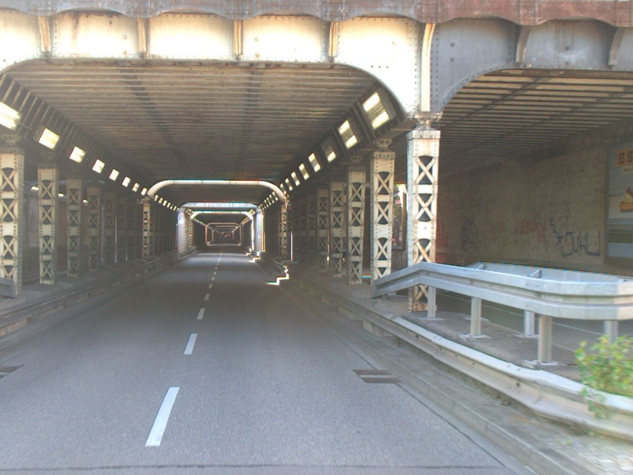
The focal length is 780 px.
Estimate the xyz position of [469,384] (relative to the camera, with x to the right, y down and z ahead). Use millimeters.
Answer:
(1721, 1587, 8909)

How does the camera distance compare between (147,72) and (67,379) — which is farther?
(147,72)

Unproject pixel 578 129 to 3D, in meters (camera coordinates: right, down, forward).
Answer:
(6.77, -2.67, 20.77)

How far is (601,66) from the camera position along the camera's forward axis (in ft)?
44.9

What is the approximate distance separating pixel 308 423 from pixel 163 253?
46.7 meters

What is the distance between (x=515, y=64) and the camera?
1347 centimetres

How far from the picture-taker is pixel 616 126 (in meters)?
19.4

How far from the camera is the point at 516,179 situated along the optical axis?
2589 cm

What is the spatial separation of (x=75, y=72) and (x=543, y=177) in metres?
15.0

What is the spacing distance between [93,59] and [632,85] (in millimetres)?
9718

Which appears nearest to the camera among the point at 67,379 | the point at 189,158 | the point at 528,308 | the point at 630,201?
the point at 528,308

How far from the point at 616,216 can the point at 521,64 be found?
282 inches

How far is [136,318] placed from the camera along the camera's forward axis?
18.5 m

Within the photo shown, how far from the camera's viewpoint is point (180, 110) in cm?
1789

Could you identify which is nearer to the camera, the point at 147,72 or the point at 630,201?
the point at 147,72

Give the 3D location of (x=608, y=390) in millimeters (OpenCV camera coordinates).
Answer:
(2311, 1156, 6337)

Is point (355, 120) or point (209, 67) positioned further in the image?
point (355, 120)

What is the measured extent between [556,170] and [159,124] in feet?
37.3

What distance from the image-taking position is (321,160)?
24463mm

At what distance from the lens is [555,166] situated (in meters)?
22.9

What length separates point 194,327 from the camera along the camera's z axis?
16080 millimetres

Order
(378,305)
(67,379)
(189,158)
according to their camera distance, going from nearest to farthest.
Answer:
(67,379) → (378,305) → (189,158)

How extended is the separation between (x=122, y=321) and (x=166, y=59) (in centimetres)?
698
